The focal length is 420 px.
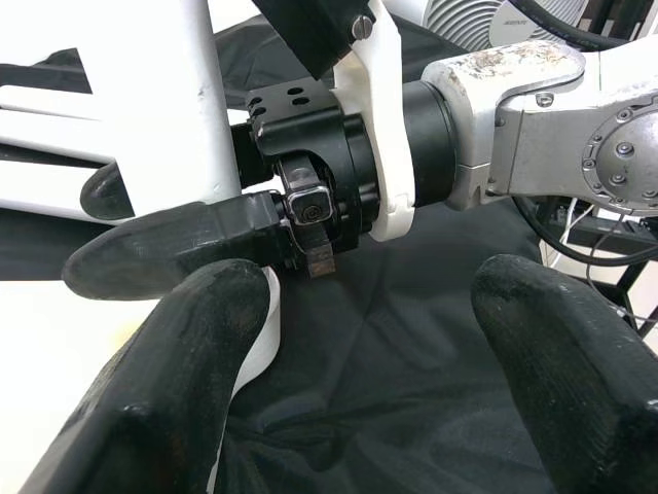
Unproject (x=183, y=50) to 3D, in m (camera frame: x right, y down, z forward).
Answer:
(-0.044, -0.057, 0.121)

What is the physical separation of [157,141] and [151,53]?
2.6 cm

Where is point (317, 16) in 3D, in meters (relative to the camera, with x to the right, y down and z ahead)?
(-0.005, -0.058, 0.104)

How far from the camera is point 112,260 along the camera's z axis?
124 millimetres

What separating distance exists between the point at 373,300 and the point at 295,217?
0.401 ft

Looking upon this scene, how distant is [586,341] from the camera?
0.06m

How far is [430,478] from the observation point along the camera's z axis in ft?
0.56

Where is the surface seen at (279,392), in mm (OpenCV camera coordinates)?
(-26, 68, 193)

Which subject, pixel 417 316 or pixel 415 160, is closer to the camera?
pixel 415 160

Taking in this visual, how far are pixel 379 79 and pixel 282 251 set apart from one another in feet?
0.20

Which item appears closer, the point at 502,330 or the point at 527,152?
the point at 502,330

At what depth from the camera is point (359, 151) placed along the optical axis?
13.7 cm

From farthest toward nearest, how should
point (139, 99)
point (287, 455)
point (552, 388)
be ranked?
point (287, 455), point (139, 99), point (552, 388)

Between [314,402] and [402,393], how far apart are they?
42 mm

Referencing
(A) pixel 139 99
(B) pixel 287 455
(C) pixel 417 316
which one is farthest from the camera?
(C) pixel 417 316

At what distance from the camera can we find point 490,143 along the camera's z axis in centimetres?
14.8

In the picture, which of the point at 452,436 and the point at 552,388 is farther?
the point at 452,436

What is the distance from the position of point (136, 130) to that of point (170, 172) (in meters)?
0.02

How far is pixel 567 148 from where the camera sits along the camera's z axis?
0.488ft

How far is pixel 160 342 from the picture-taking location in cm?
6.4

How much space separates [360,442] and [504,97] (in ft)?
0.49

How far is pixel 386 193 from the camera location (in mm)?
139

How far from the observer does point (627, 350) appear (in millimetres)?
60
